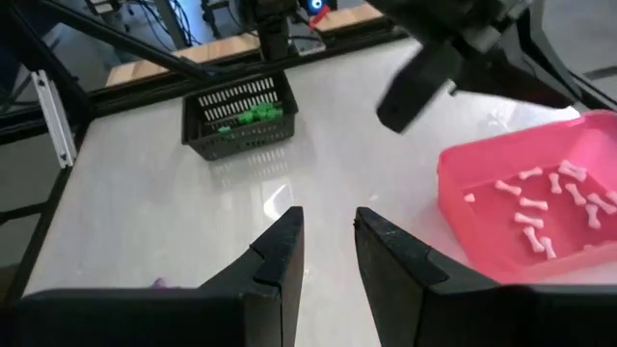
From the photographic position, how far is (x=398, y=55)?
54.8 centimetres

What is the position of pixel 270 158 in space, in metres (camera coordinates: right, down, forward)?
(-0.050, -0.018, 0.430)

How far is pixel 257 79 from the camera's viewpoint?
0.480m

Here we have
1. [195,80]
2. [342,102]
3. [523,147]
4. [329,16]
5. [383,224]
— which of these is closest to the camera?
[383,224]

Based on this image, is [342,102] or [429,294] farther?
[342,102]

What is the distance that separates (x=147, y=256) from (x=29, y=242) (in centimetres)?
17.8

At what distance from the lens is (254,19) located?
1.637 feet

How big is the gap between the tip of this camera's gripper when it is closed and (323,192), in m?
0.270

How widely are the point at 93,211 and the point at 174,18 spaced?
1.341 metres

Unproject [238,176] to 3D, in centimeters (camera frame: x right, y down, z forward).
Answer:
(-9.1, 0.6, 41.8)

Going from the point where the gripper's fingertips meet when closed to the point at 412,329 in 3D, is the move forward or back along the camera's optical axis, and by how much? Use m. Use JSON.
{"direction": "back", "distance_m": 0.043}

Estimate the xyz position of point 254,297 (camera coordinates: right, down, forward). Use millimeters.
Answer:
(-7, 15, 38)

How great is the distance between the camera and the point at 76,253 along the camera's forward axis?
1.233ft

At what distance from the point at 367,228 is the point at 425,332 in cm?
3.4

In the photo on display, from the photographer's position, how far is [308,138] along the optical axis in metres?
0.445

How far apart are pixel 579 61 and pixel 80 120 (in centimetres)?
223.8

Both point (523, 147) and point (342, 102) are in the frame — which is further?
point (342, 102)

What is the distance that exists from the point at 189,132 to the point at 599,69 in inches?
82.47

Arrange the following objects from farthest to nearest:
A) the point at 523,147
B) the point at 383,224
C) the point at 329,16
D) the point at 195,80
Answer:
1. the point at 329,16
2. the point at 195,80
3. the point at 523,147
4. the point at 383,224

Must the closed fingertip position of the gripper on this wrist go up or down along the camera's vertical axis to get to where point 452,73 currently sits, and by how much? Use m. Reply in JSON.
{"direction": "up", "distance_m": 0.078}

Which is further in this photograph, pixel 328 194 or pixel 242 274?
pixel 328 194

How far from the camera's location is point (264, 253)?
72 millimetres

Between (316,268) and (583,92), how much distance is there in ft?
1.347

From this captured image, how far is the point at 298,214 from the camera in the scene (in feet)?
0.324

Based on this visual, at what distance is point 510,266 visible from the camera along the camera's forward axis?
23.2 cm

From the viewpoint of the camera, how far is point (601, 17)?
1899 millimetres

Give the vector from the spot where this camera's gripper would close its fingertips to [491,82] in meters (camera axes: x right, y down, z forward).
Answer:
(0.123, -0.084, 0.118)
